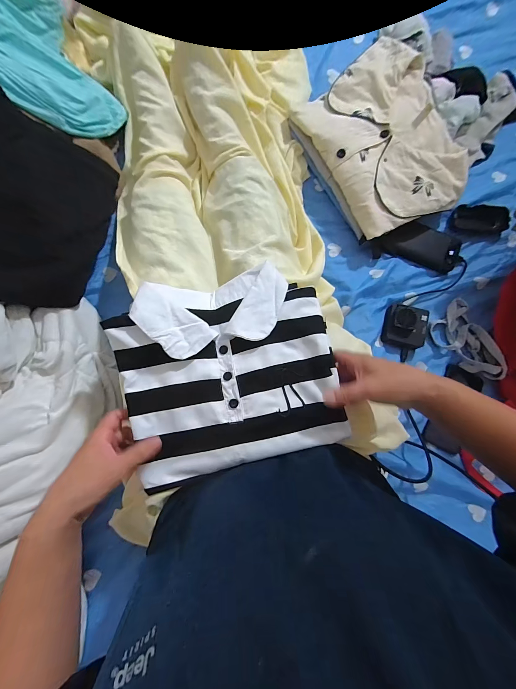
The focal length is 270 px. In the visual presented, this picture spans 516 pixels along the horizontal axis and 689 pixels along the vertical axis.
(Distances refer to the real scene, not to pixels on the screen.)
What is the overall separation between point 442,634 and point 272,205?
0.533 meters

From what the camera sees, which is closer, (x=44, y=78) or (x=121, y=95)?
(x=44, y=78)

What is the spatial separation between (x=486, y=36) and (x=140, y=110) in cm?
78.6

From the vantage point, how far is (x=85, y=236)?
44.4cm

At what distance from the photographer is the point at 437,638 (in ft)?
0.485

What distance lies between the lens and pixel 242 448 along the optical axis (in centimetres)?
33.7

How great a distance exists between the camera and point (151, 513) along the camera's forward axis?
1.128 feet

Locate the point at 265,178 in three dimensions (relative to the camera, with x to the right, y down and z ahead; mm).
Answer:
(14, -306, 494)

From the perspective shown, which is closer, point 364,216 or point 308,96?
point 364,216

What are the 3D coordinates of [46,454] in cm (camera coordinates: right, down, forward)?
(-30.3, 15.7, 38.2)

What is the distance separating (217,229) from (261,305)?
210 millimetres

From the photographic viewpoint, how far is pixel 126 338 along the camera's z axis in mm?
344

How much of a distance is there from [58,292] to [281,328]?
0.367 m

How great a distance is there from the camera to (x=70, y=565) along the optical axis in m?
0.270

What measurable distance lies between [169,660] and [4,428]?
355 mm

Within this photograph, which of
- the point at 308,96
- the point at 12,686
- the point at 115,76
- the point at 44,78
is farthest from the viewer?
the point at 308,96

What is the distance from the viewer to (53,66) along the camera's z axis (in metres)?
0.444

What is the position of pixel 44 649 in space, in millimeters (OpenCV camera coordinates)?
(-193, 276, 243)

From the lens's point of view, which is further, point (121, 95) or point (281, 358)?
point (121, 95)

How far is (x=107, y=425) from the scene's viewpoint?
0.327 metres

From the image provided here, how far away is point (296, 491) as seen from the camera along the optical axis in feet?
0.891

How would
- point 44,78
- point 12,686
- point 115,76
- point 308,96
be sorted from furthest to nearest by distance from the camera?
point 308,96
point 115,76
point 44,78
point 12,686

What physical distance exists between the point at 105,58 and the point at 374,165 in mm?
544
